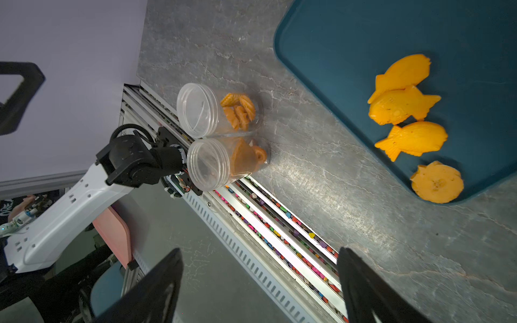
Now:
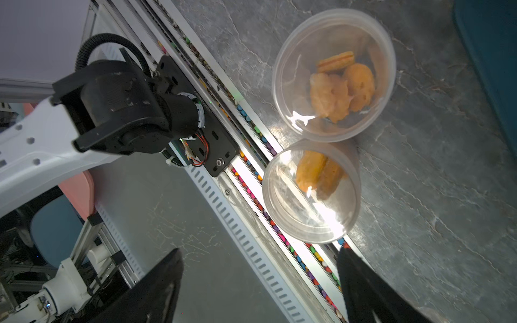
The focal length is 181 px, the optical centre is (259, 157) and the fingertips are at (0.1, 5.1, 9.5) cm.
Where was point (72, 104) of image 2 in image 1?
[105, 162]
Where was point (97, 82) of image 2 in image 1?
[115, 147]
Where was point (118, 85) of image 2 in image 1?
[125, 146]
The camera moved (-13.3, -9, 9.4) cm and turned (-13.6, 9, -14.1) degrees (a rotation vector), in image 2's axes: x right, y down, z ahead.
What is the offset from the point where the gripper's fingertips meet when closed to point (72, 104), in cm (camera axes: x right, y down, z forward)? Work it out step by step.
Match in image 1: (105, 162)
Lens distortion: small, but non-square pixels can throw off triangulation
Depth by eye ≈ 16.8 cm
Right of the camera ≈ -17.5 cm
Down from the camera ≈ -4.6 cm
From the fingertips = (right, down, depth) − fingertips = (-17.5, -4.6, 16.8) − (0.1, 5.1, 9.5) = (-17.6, -9.7, 7.3) cm
If I closed now, would that point be between the fingertips? no
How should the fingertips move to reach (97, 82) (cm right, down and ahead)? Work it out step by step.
Match in image 1: (115, 147)
Lens distortion: small
Corrected for the turn = (115, 147) rotated by (13.6, -9, 14.1) degrees = (62, 49)
Disparity in x = 62 − 97 = -35 px
Pixels from centre = 62 − 259 = -197 px
Depth = (focal length × move right − pixels from centre × move ahead) / disparity = (181 × (-13.3) − (-197) × 9.4) / (-35) = (-2407.3 − (-1851.8)) / (-35) = -555.5 / (-35) = 15.9 cm
Right of the camera ≈ -14.3 cm
Down from the camera ≈ -6.2 cm
From the fingertips = (right, down, depth) − fingertips = (-14.3, -6.2, 15.9) − (0.1, 5.1, 9.5) = (-14.4, -11.3, 6.4) cm
If I closed now, would that point be between the fingertips? no
